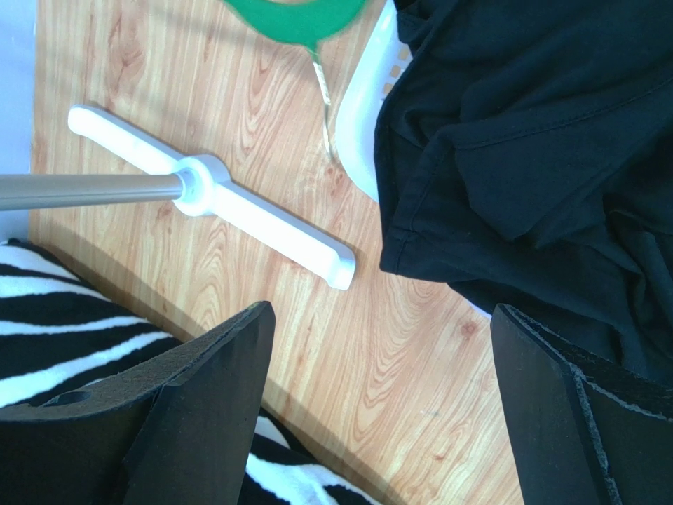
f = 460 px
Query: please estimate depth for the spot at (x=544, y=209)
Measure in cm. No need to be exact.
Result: 20
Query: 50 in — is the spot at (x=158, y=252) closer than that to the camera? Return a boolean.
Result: true
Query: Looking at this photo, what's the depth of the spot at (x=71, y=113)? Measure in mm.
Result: 523
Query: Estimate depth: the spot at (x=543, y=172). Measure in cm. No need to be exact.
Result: 19
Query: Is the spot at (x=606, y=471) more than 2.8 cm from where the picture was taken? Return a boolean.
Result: true
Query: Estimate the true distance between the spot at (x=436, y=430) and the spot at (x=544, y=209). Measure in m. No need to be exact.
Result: 0.27
